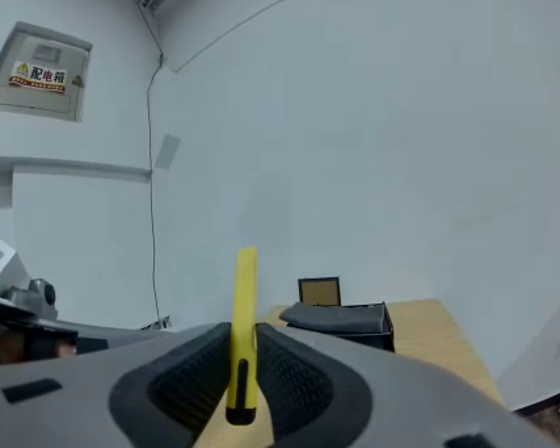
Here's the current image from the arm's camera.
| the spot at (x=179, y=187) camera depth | 971 mm |
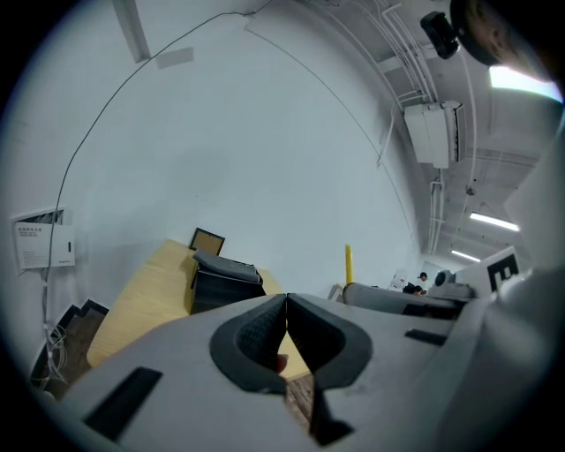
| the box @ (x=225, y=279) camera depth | 402 mm |
